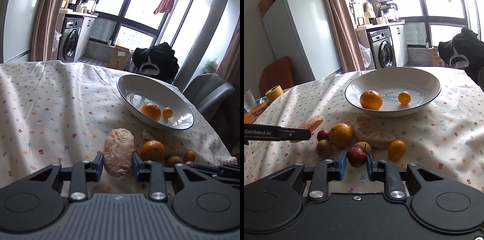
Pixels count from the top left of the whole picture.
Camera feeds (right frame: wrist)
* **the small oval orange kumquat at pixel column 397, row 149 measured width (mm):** 28
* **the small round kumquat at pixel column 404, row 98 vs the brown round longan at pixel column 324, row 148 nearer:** brown round longan
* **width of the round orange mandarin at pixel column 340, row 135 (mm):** 38
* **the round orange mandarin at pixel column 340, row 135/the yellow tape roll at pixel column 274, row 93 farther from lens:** yellow tape roll
